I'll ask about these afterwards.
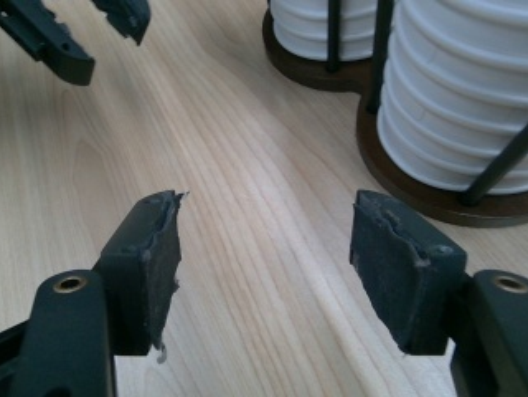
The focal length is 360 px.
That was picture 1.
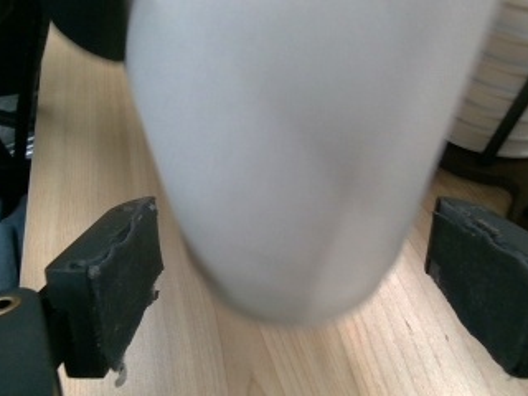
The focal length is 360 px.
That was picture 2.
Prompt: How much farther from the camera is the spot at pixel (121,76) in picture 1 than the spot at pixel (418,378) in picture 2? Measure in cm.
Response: 10 cm.

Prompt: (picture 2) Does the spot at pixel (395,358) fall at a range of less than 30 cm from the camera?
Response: Yes.

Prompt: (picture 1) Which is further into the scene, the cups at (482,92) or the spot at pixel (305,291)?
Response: The spot at pixel (305,291).

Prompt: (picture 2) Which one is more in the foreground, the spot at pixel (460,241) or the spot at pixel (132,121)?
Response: The spot at pixel (460,241).

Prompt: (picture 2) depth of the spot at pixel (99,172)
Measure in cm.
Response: 26 cm.

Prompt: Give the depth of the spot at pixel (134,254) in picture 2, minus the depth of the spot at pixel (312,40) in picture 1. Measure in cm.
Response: -12 cm.

